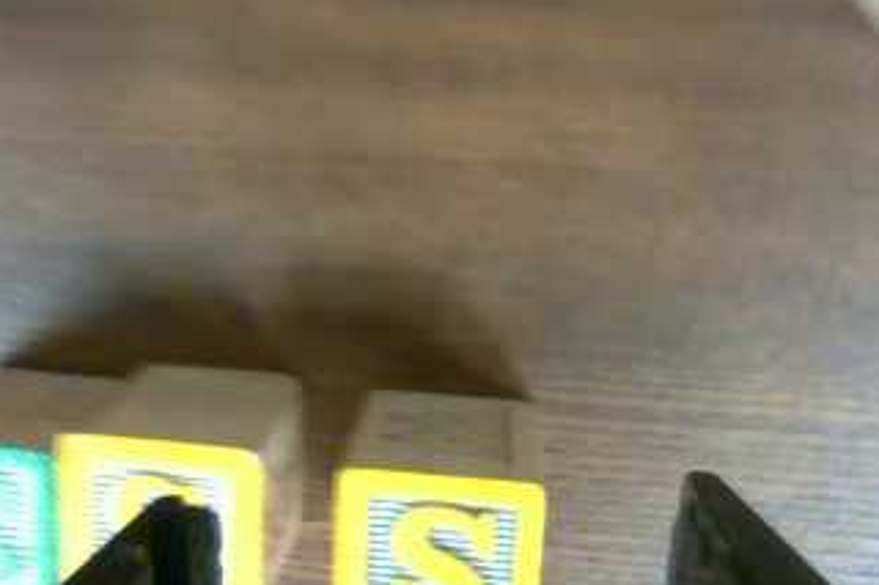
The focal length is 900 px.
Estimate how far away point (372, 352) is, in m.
0.16
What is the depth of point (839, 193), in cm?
14.9
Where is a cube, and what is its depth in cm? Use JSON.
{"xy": [440, 517], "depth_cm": 13.4}
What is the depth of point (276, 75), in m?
0.15
